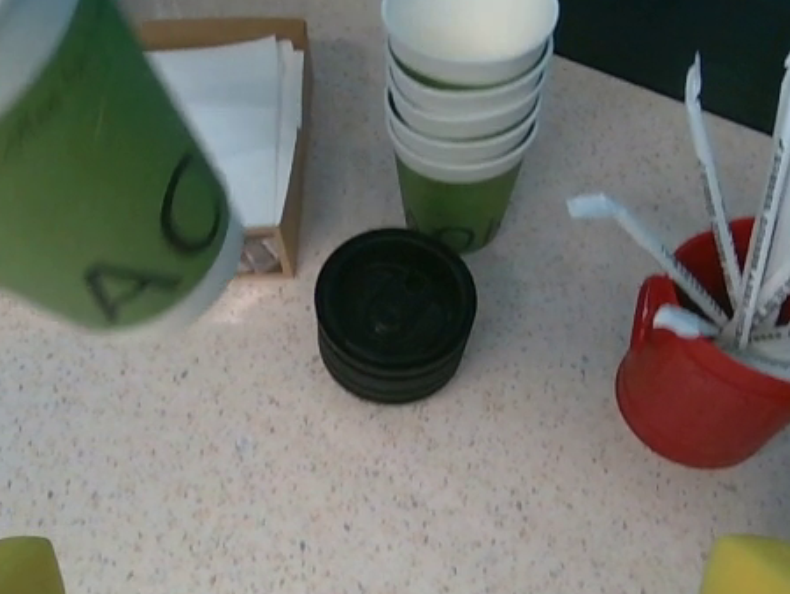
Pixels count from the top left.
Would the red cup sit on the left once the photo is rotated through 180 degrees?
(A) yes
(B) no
(A)
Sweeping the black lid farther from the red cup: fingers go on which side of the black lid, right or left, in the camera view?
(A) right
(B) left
(A)
